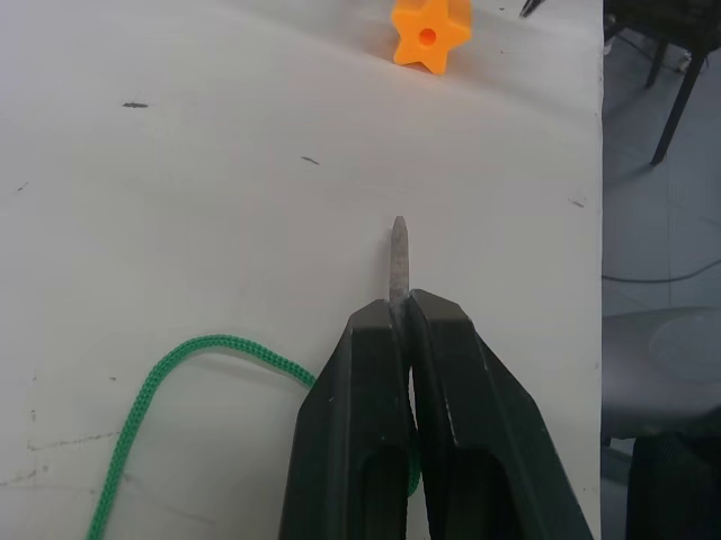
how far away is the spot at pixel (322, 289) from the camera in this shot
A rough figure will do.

Roughly 5 inches

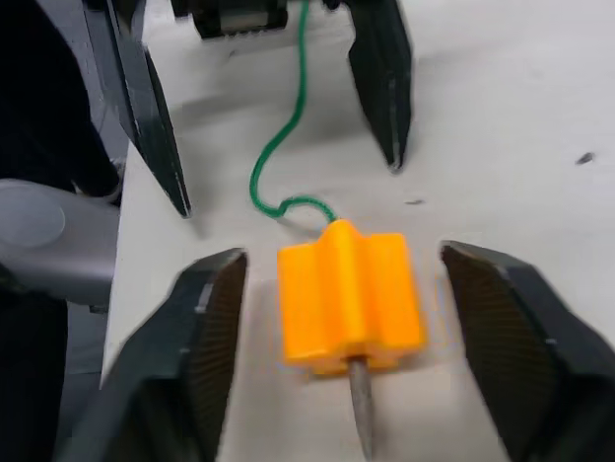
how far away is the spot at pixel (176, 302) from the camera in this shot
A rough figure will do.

Roughly 3 inches

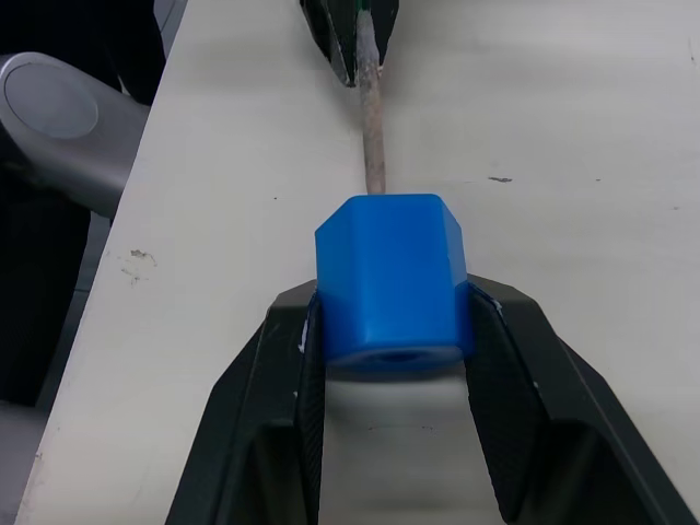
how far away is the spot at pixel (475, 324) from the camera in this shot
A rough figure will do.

Roughly 3 inches

